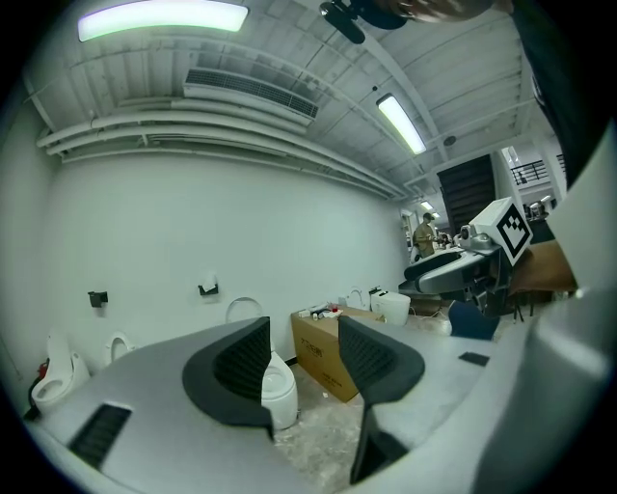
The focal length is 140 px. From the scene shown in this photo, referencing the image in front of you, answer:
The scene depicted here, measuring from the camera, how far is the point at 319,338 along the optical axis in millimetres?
1149

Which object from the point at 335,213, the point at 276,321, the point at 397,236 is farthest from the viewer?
the point at 397,236

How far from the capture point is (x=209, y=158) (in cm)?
133.4

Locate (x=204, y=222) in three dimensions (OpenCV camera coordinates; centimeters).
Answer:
(-103.0, -25.0, 126.8)

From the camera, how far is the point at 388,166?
102.60 inches

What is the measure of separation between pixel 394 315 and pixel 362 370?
2565mm

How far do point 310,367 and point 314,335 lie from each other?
18.25 inches

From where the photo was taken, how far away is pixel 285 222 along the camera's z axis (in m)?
1.764

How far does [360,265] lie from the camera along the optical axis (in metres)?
2.427

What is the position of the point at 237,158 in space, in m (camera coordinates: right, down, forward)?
(-0.830, -1.046, 1.464)

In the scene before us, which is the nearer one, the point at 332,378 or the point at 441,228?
the point at 332,378

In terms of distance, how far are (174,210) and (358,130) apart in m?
2.527

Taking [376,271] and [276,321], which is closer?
[276,321]

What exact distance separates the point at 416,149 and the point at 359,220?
4.976 ft

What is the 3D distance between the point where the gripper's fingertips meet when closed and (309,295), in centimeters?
177.9

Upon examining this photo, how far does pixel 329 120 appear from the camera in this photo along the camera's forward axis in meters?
1.564

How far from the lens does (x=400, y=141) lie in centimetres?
167.3

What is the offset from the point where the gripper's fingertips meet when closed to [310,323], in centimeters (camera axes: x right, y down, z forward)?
(1.8, 67.9, 119.3)

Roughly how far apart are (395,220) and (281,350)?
3985 mm

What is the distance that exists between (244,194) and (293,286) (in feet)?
3.970

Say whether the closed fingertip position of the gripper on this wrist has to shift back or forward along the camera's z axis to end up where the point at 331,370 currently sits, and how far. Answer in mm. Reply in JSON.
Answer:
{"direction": "forward", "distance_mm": 919}

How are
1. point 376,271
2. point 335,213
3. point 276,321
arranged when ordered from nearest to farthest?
point 276,321
point 335,213
point 376,271

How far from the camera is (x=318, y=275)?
1.914 m

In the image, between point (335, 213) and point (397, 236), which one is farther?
point (397, 236)

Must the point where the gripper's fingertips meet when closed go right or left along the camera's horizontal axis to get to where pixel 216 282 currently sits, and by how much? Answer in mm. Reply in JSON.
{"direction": "left", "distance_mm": 886}

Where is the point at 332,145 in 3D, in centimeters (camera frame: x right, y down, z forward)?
(38.8, -166.5, 207.2)

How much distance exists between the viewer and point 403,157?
7.427 ft
